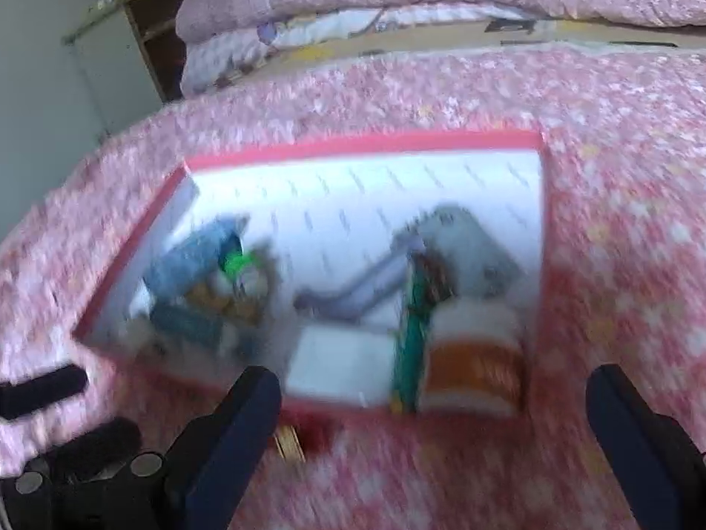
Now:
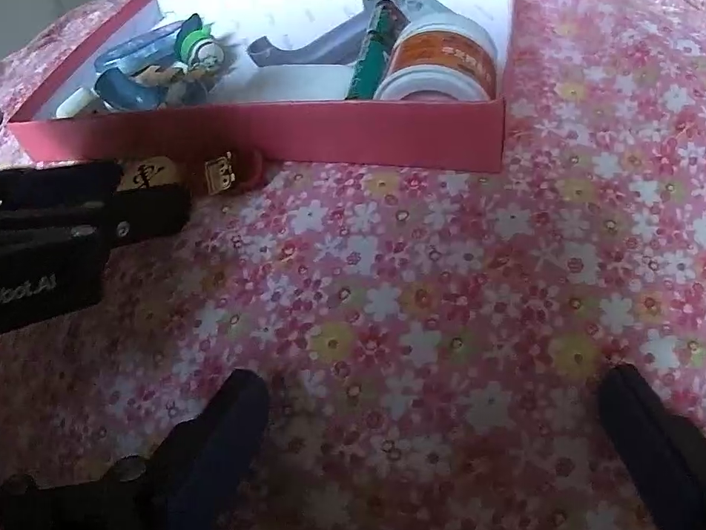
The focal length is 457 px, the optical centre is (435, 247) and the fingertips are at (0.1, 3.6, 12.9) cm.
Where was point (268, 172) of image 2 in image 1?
[332, 437]
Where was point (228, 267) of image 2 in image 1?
out of view
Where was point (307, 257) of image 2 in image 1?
[374, 525]
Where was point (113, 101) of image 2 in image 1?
[172, 330]
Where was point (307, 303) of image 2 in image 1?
out of view
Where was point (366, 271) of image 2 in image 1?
out of view
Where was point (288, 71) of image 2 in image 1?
[332, 336]
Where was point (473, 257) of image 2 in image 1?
out of view
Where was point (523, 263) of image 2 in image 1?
out of view
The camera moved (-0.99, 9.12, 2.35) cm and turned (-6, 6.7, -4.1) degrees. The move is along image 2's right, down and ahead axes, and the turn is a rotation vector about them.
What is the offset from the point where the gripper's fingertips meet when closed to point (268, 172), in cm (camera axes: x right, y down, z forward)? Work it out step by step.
Match in image 1: (332, 437)
Lens distortion: too large to triangulate
Depth ≈ 16.9 cm
Right of the camera ≈ -6.6 cm
Down from the camera ≈ -2.9 cm
From the fingertips = (right, down, depth) - fingertips = (-6.6, -2.9, 16.9) - (0.1, 3.6, 12.9) = (-6.7, -6.5, 4.0) cm
If I closed now, would that point be between the fingertips? no
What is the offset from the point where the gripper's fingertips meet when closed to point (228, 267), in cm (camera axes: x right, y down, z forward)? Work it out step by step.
Match in image 1: out of view, so can't triangulate
Depth ≈ 14.5 cm
Right of the camera ≈ -7.1 cm
Down from the camera ≈ 0.7 cm
From the fingertips = (right, down, depth) - fingertips = (-7.1, 0.7, 14.5) - (0.1, 3.6, 12.9) = (-7.2, -2.9, 1.6) cm
If I closed now, would that point be between the fingertips? no
